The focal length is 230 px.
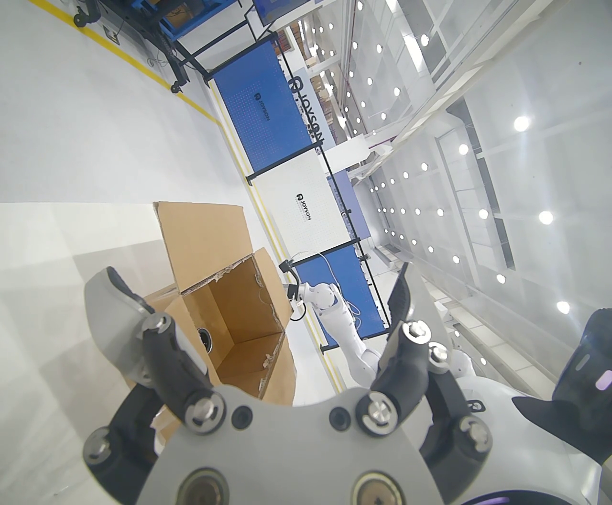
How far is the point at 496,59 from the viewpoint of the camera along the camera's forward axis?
3.366 meters

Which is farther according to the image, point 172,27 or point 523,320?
point 523,320

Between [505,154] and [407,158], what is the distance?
267.4 cm

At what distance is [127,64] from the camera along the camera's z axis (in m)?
1.616

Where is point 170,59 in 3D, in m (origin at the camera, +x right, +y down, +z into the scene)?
(-1.156, -1.872, 2.042)

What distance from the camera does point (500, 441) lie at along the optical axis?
333 millimetres

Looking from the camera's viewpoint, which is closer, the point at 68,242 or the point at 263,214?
the point at 68,242

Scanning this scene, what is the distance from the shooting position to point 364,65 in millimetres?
5700

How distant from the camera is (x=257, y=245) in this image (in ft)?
9.414

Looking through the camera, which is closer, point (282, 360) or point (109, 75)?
point (282, 360)

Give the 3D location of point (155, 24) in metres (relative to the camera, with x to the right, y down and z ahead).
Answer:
(-1.201, -2.037, 1.824)

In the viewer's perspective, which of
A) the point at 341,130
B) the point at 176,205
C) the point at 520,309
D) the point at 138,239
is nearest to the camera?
the point at 176,205

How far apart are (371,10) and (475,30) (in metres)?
2.506

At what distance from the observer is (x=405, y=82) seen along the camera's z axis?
466.6 cm

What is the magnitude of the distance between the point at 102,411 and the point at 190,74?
3555 millimetres

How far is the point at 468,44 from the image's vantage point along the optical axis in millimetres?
3471

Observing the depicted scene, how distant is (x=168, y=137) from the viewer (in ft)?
6.044

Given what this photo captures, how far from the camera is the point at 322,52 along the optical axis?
18.777 ft

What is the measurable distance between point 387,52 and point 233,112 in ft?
14.347

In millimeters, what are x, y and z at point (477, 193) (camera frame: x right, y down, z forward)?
(3964, -1353, 4728)

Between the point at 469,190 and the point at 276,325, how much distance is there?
19.783 ft

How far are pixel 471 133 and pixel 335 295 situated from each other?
5614 millimetres

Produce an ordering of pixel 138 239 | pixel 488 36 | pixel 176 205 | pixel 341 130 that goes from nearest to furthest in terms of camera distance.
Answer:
pixel 176 205
pixel 138 239
pixel 488 36
pixel 341 130
